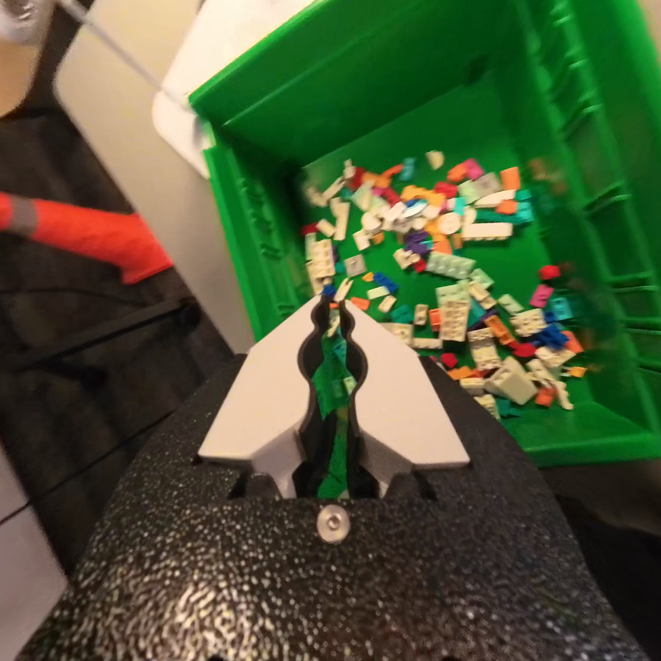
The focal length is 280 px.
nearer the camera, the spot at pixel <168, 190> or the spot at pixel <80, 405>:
the spot at pixel <168, 190>
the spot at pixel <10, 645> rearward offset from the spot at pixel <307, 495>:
113.3 cm
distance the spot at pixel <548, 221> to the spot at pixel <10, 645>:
254.2 cm
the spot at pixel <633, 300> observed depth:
14.7 cm
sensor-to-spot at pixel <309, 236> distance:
25.8 cm
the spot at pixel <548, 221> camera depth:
19.4 cm
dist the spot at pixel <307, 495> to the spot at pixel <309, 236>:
20.9 cm
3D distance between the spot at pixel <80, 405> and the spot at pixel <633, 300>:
207.7 cm
